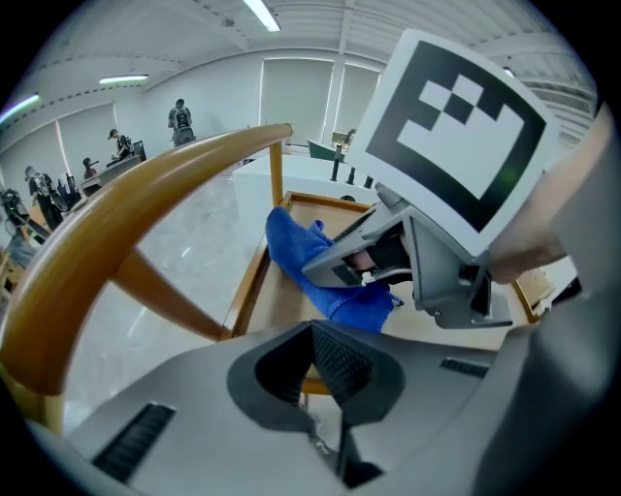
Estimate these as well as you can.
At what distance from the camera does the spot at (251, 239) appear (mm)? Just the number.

1031

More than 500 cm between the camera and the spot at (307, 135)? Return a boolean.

false

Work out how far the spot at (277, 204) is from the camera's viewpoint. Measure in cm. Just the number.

25.7

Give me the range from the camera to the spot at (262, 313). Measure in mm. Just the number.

136

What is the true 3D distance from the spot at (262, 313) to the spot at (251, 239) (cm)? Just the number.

98.0

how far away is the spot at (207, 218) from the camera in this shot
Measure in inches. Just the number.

51.7

